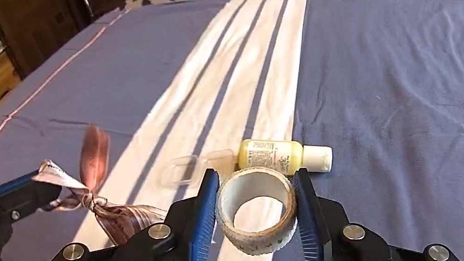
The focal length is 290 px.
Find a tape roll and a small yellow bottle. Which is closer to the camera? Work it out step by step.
Tape roll: at (249, 183), depth: about 12.0 cm
Small yellow bottle: at (283, 156), depth: about 25.0 cm
Compare the depths: 12.0 < 25.0
Closer to the camera: tape roll
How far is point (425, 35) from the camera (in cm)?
41.9
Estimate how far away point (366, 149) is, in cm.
26.3
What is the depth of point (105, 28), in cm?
78.4
